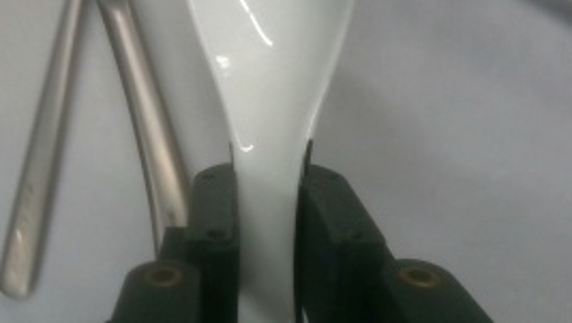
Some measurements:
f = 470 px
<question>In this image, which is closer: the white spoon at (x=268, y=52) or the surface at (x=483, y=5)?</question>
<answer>white spoon at (x=268, y=52)</answer>
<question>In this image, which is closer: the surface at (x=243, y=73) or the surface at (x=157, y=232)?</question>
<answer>surface at (x=243, y=73)</answer>
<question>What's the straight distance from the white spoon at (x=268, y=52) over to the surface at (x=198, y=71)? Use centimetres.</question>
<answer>7.7</answer>
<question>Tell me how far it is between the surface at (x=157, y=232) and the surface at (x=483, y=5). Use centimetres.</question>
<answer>12.2</answer>
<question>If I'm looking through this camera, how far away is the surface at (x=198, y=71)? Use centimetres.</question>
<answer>15.1</answer>
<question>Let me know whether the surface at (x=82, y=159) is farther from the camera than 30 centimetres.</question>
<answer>No.</answer>
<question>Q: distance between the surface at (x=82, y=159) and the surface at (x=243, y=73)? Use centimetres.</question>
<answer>9.3</answer>
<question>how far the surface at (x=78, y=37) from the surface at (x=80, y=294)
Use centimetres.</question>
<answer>8.7</answer>
